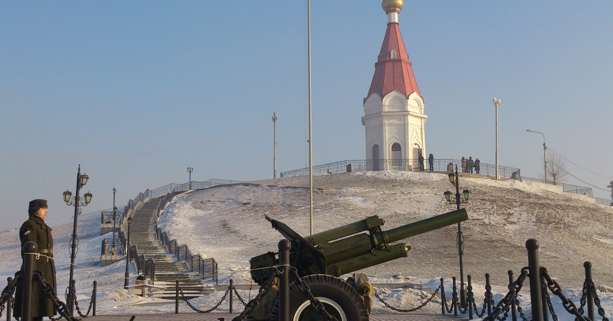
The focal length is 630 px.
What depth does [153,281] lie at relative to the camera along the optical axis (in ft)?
83.7

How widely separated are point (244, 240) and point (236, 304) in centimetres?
1632

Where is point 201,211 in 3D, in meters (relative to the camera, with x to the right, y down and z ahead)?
(-7.25, 3.57, 43.71)

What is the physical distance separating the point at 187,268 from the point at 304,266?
2021cm

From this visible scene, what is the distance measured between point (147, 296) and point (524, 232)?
966 inches

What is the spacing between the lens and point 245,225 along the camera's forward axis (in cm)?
3939

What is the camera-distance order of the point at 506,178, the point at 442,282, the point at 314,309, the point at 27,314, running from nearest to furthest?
the point at 27,314 → the point at 314,309 → the point at 442,282 → the point at 506,178

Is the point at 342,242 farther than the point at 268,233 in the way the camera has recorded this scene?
No

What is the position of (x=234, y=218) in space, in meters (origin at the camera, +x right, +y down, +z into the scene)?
(-4.71, 3.81, 41.55)

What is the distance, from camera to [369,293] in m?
8.35

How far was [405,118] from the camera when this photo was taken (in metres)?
56.2

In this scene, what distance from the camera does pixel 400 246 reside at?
9.20 m

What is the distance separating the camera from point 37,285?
632cm

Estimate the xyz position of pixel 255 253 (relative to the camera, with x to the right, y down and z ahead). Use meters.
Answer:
(-2.56, 4.74, 31.96)

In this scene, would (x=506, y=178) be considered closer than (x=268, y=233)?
No

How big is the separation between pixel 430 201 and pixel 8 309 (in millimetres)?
33802

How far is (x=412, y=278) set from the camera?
2700cm

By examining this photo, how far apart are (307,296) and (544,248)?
3179cm

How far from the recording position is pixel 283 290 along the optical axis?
6.36 meters

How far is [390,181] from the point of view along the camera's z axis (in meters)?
48.8

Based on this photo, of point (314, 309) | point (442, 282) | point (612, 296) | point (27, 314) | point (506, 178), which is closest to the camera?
point (27, 314)

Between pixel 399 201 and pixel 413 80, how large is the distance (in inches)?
726

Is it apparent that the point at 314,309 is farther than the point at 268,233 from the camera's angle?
No
